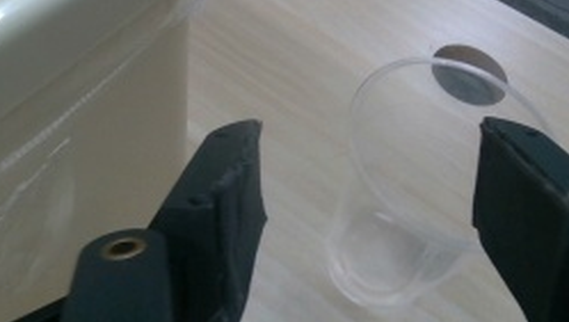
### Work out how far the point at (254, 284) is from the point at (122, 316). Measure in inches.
6.4 in

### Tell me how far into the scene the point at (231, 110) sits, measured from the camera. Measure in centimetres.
26.0 cm

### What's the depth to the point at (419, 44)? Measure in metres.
0.303 m

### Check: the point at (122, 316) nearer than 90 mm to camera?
Yes

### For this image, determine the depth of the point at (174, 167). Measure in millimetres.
193 mm

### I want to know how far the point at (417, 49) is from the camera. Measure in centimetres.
30.1 cm

